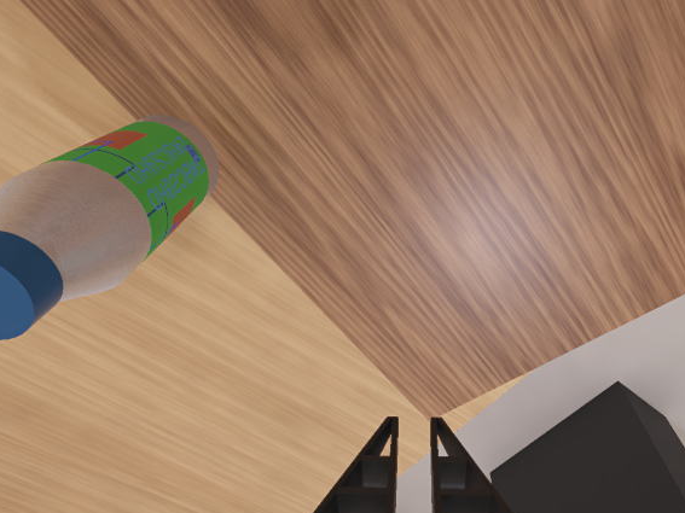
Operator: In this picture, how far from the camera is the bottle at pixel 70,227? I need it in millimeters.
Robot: About 161 millimeters
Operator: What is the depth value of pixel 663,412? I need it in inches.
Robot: About 49.1 inches
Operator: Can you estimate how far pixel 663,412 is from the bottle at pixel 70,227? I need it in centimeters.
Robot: About 156.7 centimeters
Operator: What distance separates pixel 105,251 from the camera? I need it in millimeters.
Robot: About 169 millimeters
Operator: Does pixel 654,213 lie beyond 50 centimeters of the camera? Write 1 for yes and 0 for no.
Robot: 0
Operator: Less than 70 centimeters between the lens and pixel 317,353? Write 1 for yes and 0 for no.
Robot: 1
